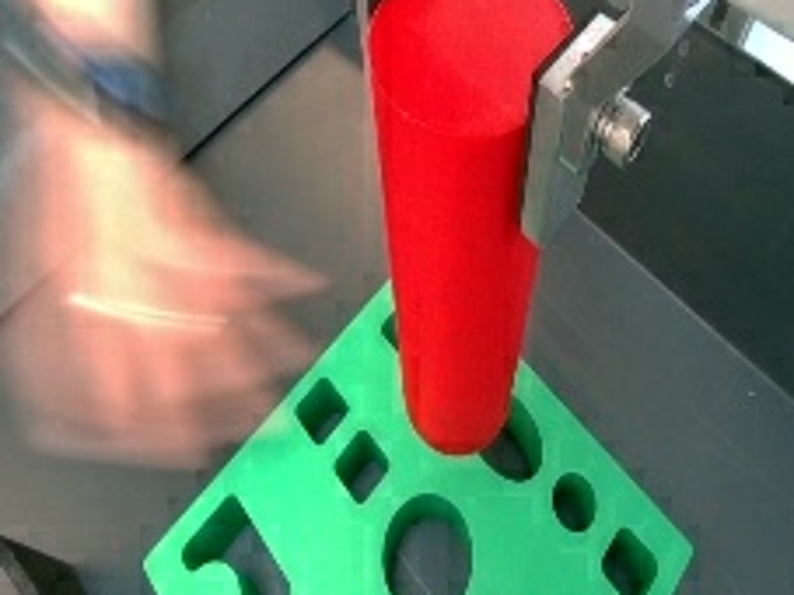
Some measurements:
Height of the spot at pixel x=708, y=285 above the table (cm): 2.6
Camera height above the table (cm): 39.4
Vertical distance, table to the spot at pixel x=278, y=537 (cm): 5.0
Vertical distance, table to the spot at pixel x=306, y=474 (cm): 5.0
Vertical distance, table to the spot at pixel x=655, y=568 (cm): 4.8
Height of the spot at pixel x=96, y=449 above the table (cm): 0.0
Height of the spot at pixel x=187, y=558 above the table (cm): 4.3
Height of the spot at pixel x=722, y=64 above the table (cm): 15.5
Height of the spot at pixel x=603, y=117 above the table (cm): 30.9
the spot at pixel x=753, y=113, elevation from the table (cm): 14.2
